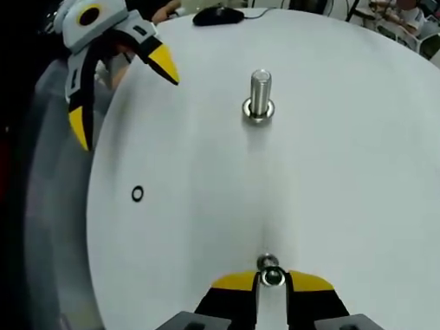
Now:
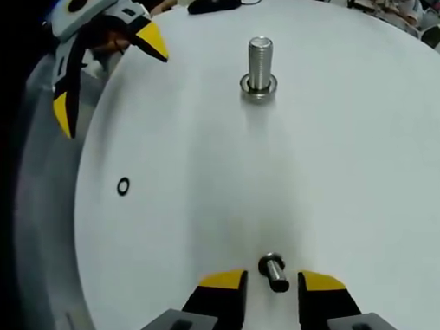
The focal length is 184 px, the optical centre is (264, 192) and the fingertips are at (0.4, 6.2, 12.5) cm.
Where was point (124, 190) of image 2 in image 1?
[138, 197]
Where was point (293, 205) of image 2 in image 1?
[285, 216]
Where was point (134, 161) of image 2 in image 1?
[146, 171]
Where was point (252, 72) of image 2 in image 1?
[253, 99]
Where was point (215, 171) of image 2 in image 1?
[219, 184]
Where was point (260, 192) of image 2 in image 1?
[258, 204]
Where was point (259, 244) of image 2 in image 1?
[257, 248]
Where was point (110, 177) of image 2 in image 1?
[123, 185]
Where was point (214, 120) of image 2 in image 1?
[219, 139]
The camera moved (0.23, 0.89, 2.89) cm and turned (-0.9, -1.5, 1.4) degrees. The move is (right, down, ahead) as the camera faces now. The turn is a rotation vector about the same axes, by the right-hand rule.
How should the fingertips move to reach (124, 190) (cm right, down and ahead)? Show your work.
Match in image 1: (138, 197)
Lens distortion: too large to triangulate
Depth by eye ≈ 14.4 cm
Right of the camera ≈ -14.0 cm
Down from the camera ≈ -0.2 cm
From the fingertips = (right, down, depth) - fingertips = (-14.0, -0.2, 14.4) - (0.4, 6.2, 12.5) = (-14.4, -6.4, 1.9) cm
Between the fingers? no
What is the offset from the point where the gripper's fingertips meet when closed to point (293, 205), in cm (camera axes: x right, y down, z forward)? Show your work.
Match in image 1: (285, 216)
Lens distortion: small
Without the rotation = (285, 216) rotated by (0.9, 1.5, -1.4) degrees = (290, 213)
Shift in y = 213 - 205 = 8 px, too small to triangulate
Depth by eye ≈ 14.8 cm
Right of the camera = (x - centre x) · depth / focal length = (293 - 264) · 14.8 / 184 = 2.3 cm
Down from the camera = (y - centre y) · depth / focal length = (205 - 192) · 14.8 / 184 = 1.0 cm
From the fingertips = (right, down, depth) - fingertips = (2.3, 1.0, 14.8) - (0.4, 6.2, 12.5) = (1.9, -5.2, 2.3) cm
Between the fingers? no
